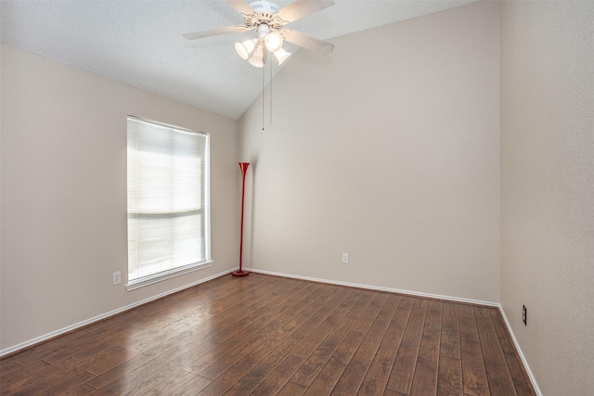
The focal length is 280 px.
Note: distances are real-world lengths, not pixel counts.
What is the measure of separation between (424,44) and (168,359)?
402cm

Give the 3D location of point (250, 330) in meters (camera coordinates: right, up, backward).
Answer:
(-0.42, -1.19, -2.51)

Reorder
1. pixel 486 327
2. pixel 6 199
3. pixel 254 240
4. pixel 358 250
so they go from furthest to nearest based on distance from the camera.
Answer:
pixel 254 240 → pixel 358 250 → pixel 486 327 → pixel 6 199

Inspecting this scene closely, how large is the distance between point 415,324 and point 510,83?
2311 mm

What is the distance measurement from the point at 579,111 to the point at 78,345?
3.52 meters

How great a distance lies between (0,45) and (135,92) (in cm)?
104

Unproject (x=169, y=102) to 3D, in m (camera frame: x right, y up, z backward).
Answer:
(-1.55, 1.16, -3.39)

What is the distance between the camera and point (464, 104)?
3045mm

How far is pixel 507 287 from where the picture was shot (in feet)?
8.42

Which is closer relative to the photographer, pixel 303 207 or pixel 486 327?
pixel 486 327

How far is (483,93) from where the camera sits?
296cm

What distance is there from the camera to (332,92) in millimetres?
3744

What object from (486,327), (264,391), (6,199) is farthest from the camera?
(486,327)

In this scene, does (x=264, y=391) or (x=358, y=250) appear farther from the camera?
(x=358, y=250)

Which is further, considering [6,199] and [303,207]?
[303,207]

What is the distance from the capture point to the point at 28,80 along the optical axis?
2.24 meters

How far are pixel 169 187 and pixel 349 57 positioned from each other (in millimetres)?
2832

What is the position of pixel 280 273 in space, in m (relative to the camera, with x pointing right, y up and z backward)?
(-0.24, -1.11, -4.14)

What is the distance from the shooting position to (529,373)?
5.97 ft

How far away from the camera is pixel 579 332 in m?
1.19

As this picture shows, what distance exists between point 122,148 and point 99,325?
1720 millimetres

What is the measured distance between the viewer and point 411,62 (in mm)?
3309

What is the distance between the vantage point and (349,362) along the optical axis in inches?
80.0
